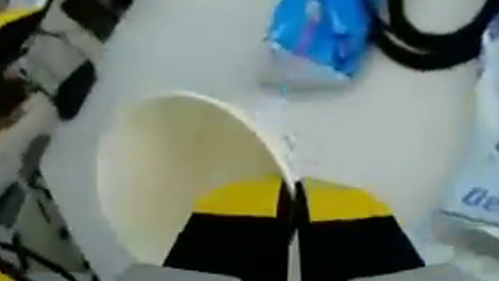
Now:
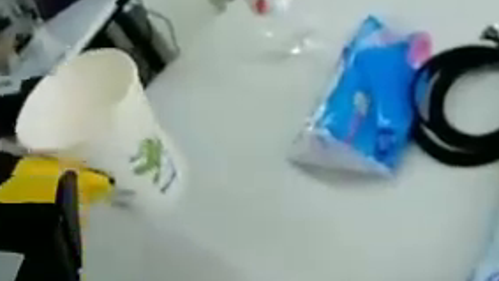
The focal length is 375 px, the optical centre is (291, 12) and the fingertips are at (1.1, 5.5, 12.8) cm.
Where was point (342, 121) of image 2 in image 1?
[295, 32]
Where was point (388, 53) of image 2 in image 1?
out of view
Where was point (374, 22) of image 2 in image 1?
out of view
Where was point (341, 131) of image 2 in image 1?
[293, 43]
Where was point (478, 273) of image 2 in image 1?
[453, 192]
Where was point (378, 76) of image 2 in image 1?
out of view
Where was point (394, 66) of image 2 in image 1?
out of view
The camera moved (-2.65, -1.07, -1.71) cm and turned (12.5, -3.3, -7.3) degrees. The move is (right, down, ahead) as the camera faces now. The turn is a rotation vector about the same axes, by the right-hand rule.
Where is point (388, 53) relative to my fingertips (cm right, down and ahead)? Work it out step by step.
In image 1: out of view, so can't triangulate
Depth by eye ≈ 31.2 cm
Right of the camera ≈ 8.4 cm
Down from the camera ≈ 3.6 cm
Offset = (right, down, depth) - fingertips = (8.4, 3.6, 31.2) - (1.1, 5.5, 12.8) = (7.3, -1.9, 18.4) cm
Between the fingers? no
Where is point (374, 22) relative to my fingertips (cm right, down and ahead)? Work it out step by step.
In image 1: out of view, so can't triangulate
Depth by eye ≈ 33.1 cm
Right of the camera ≈ 7.5 cm
Down from the camera ≈ 0.9 cm
Offset = (right, down, depth) - fingertips = (7.5, 0.9, 33.1) - (1.1, 5.5, 12.8) = (6.4, -4.6, 20.3) cm
Between the fingers? no
